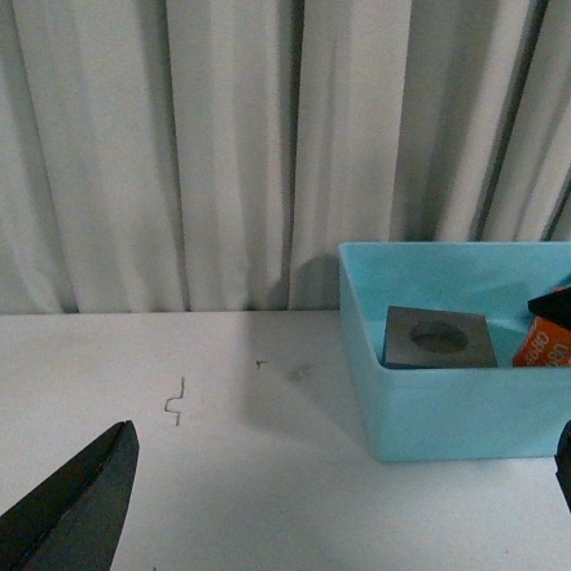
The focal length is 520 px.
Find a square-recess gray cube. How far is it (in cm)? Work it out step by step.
Location: (424, 339)
Endpoints: (385, 337), (490, 337)
Span in the image = 490 − 385 = 105 px
Real span ≈ 9.2 cm
Distance from the camera = focal length × real span ÷ span in the image = 520 × 9.2 ÷ 105 = 45.6 cm
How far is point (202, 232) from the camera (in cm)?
56.6
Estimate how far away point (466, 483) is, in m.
0.416
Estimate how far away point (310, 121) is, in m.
0.497
